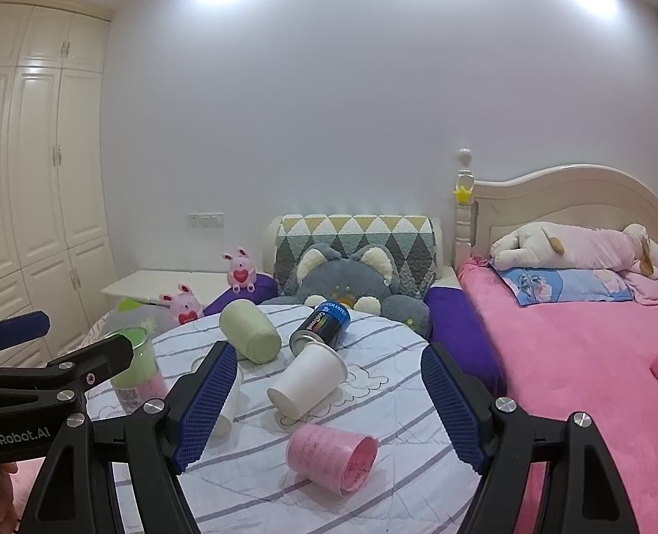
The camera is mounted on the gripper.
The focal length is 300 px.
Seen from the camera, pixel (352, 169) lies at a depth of 126.5 cm.
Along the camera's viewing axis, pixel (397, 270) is 112.8 cm out.
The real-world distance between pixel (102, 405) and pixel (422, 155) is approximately 132.4 cm.
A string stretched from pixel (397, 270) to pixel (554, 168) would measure 89.6 cm.
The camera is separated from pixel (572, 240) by 94.7 cm.
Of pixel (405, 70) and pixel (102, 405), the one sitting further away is pixel (405, 70).
